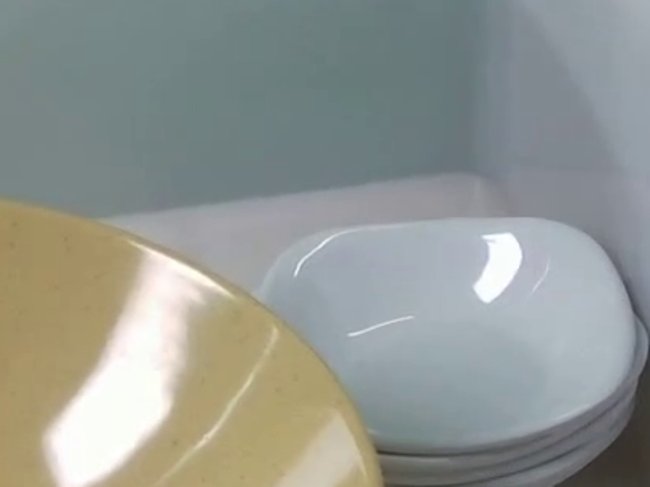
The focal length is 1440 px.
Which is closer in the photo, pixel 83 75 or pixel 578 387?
pixel 578 387

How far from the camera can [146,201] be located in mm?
659

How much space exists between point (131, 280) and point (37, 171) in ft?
0.85

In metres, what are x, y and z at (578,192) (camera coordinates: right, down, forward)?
(0.095, -0.019, 0.550)

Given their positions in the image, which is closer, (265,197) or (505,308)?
(505,308)

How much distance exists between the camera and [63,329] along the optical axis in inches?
15.63

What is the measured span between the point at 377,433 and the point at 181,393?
0.279 ft

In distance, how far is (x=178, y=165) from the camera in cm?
65.3

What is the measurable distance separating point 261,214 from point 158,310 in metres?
0.26

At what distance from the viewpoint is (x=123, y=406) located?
1.269ft

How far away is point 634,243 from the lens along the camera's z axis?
496mm

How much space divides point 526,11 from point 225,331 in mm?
276

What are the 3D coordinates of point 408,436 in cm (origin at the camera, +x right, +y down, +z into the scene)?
(2.6, 6.0, 44.6)

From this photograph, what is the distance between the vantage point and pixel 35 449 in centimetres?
38.7

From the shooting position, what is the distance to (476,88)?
25.73 inches

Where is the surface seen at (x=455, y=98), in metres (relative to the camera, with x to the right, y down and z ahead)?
(0.058, -0.065, 0.657)

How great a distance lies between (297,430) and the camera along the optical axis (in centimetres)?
35.6

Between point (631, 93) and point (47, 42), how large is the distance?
9.94 inches

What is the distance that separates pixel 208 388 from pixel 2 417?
0.197 feet

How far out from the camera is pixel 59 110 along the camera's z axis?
631mm

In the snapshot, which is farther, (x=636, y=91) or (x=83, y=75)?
(x=83, y=75)
